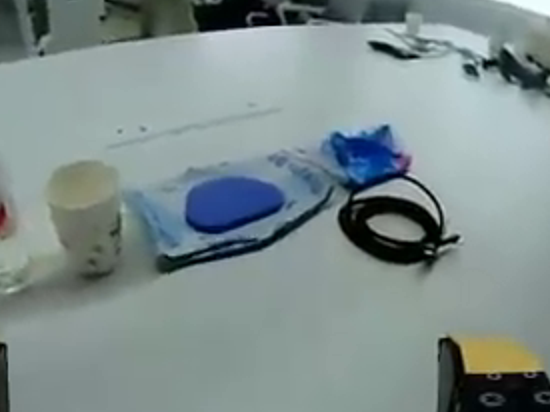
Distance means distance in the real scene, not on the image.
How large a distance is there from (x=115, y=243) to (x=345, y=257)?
21.1 centimetres

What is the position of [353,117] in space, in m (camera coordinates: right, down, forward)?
(0.135, -0.148, 0.701)

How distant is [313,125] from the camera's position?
2.154 ft

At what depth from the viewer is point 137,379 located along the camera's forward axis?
266mm

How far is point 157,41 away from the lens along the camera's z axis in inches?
41.74

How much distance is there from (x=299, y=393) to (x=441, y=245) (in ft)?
0.716

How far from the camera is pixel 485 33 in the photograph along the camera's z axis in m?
2.183

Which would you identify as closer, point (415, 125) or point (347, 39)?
point (415, 125)

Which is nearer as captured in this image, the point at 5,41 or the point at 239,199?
the point at 239,199

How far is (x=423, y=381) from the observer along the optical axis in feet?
0.941

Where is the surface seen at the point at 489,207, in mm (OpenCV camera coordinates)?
(279, 7, 500)

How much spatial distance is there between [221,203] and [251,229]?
0.046m

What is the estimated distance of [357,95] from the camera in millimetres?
801

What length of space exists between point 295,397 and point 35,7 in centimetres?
321.7

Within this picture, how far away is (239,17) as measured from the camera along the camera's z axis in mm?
2606

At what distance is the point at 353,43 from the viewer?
4.012 feet
